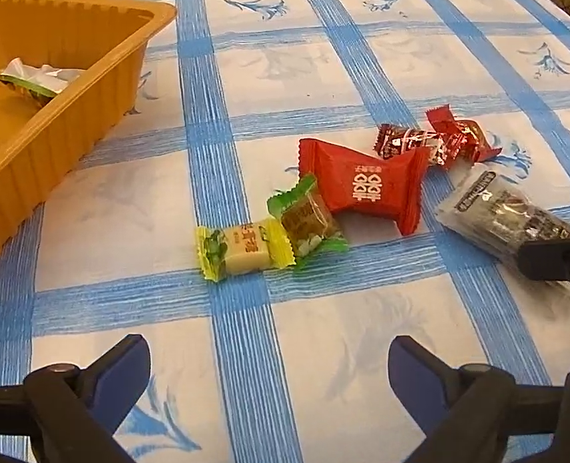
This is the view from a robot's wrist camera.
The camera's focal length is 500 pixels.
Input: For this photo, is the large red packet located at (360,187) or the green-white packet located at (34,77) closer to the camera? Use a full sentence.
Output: Between the large red packet located at (360,187) and the green-white packet located at (34,77), the one closer to the camera is the large red packet.
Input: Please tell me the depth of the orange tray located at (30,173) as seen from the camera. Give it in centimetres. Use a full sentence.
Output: The distance from the camera to the orange tray located at (30,173) is 23.4 centimetres.
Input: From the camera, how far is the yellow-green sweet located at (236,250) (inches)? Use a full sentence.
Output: In this image, the depth of the yellow-green sweet located at (236,250) is roughly 9.2 inches.
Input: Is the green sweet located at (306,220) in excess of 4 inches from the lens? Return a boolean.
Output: true
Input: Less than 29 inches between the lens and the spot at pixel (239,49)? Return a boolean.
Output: true
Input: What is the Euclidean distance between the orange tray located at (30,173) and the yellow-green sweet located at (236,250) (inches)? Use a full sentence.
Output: The straight-line distance between the orange tray located at (30,173) and the yellow-green sweet located at (236,250) is 4.6 inches.
